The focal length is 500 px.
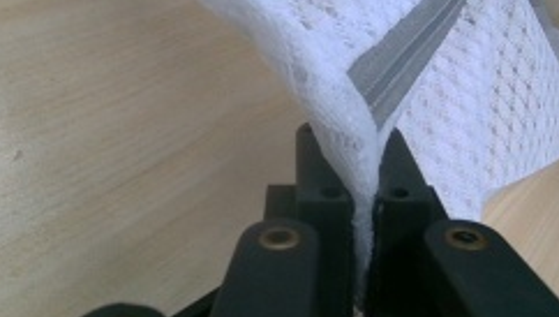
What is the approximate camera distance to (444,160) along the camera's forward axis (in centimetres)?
18.1

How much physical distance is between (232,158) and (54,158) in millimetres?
48

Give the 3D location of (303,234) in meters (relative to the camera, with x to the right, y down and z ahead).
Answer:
(0.004, 0.011, 0.073)

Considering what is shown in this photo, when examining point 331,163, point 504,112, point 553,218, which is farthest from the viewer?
point 553,218

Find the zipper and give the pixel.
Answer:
(426, 24)

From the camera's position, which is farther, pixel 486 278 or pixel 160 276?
pixel 160 276

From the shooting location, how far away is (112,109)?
12.8 cm

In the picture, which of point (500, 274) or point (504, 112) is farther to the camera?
point (504, 112)

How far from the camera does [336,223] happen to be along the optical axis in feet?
0.261

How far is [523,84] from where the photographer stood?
204 millimetres

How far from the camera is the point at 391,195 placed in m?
0.081

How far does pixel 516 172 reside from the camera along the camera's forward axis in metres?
0.211

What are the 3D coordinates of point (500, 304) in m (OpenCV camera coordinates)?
(0.026, 0.017, 0.058)

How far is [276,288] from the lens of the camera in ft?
0.204

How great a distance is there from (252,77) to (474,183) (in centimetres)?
9.7

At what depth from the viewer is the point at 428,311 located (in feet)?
0.242

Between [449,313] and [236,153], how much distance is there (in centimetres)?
9.3

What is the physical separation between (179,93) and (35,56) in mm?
37
